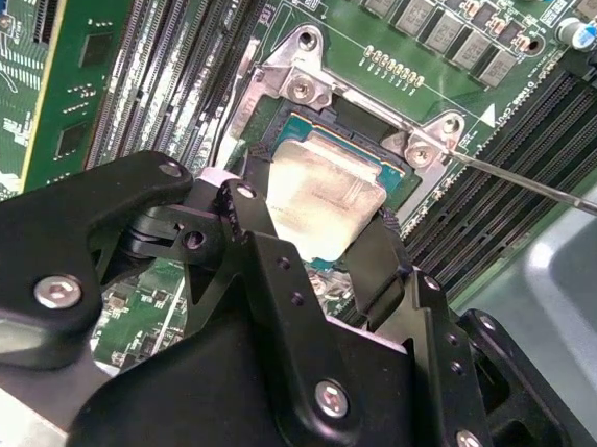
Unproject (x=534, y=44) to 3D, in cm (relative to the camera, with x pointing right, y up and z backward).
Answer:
(7.2, 5.5, -12.7)

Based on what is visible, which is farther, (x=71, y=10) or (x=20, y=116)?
(x=20, y=116)

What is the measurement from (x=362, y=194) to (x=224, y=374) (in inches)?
3.65

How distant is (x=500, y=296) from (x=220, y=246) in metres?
0.13

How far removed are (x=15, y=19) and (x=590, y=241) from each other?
0.21 meters

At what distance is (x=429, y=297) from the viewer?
113mm

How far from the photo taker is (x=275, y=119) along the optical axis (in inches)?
5.38

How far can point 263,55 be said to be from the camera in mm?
127

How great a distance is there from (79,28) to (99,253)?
0.191 ft

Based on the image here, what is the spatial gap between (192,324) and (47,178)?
7.0cm

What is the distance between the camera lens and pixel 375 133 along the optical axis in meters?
0.14

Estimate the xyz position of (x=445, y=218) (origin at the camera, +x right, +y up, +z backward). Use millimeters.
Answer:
(56, 2, -158)

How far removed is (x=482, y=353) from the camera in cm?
10.5

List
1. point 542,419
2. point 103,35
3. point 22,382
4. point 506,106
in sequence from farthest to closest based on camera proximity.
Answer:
point 506,106, point 103,35, point 542,419, point 22,382

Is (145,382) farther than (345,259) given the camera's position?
No

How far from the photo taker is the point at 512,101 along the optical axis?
13.7 cm

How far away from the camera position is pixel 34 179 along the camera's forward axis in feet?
0.39

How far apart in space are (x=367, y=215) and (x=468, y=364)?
2.74 inches

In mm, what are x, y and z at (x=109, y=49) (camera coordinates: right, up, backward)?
(-54, 50, -117)

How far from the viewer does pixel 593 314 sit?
0.464 feet

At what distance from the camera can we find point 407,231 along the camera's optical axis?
0.17m

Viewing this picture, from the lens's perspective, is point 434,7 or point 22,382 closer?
point 22,382

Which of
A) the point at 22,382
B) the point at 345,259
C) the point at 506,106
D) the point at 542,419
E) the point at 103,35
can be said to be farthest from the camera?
the point at 345,259
